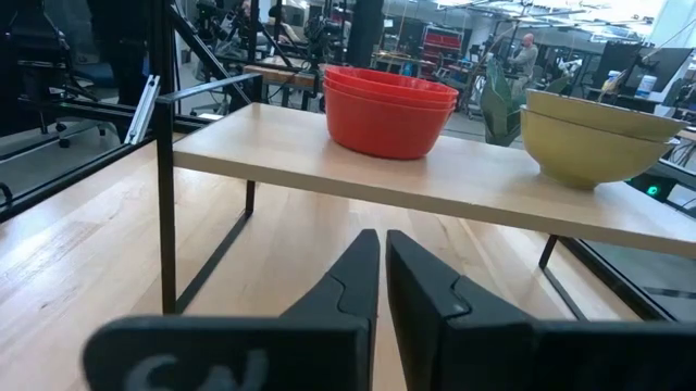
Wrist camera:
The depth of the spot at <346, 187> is 0.24 m.
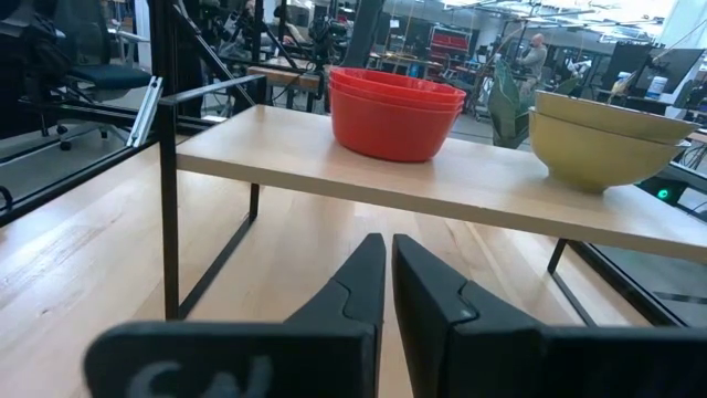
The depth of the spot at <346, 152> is 0.31 m.
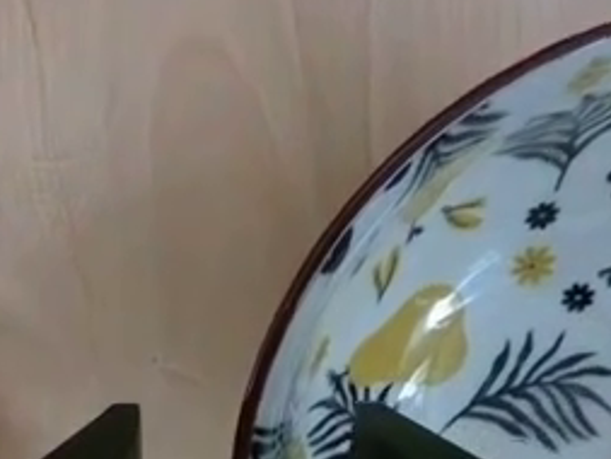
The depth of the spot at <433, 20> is 0.16 m.
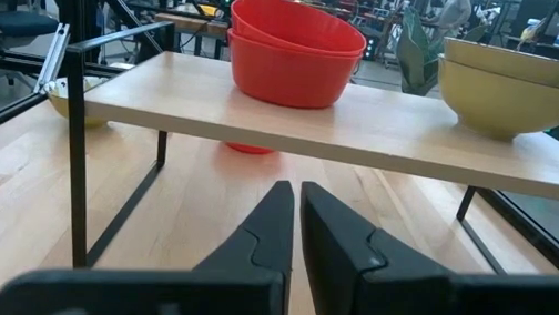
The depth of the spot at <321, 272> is 0.09 m.
